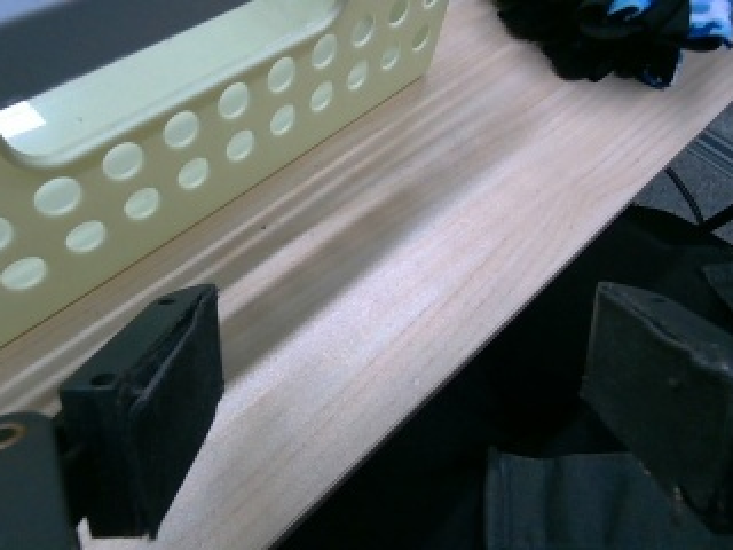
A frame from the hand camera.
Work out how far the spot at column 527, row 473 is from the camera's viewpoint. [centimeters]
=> approximately 21.4 centimeters
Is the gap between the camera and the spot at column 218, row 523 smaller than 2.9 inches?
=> no
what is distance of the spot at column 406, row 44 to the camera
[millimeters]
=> approximately 160 millimeters
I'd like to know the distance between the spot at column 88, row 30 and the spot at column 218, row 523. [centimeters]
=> approximately 9.9 centimeters
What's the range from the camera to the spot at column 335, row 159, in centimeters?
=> approximately 16.3 centimeters
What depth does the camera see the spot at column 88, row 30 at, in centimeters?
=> approximately 7.8 centimeters
